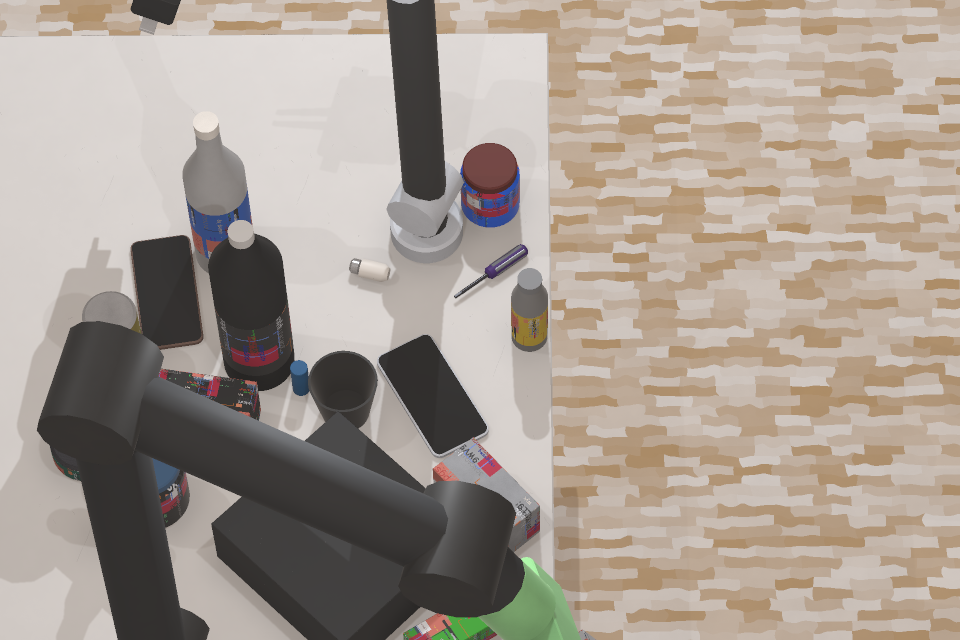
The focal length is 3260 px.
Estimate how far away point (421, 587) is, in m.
3.239
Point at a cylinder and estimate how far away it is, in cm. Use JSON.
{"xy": [299, 377], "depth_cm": 396.4}
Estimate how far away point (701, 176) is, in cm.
497.8
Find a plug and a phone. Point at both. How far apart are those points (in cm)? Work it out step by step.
Plug: pixel (370, 269), depth ≈ 406.7 cm
Phone: pixel (432, 395), depth ≈ 399.5 cm
Difference in the image plane ≈ 17.4 cm
Depth difference = 406.7 − 399.5 = 7.2 cm
Distance = √(difference in the image plane² + depth difference²) = √(17.4² + 7.2²) = 18.8 cm
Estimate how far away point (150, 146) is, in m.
4.186
